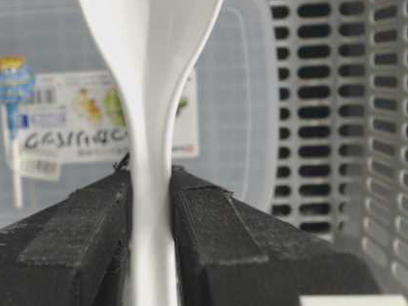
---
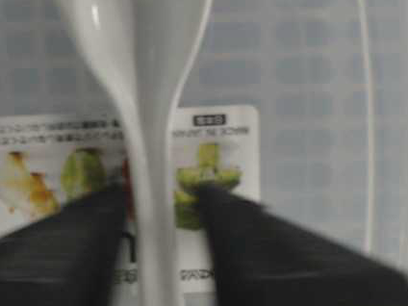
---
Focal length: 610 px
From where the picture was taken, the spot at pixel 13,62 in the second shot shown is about 160 millimeters away.
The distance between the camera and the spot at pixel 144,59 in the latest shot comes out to 167 millimeters.
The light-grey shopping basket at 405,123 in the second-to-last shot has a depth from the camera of 391 millimeters.
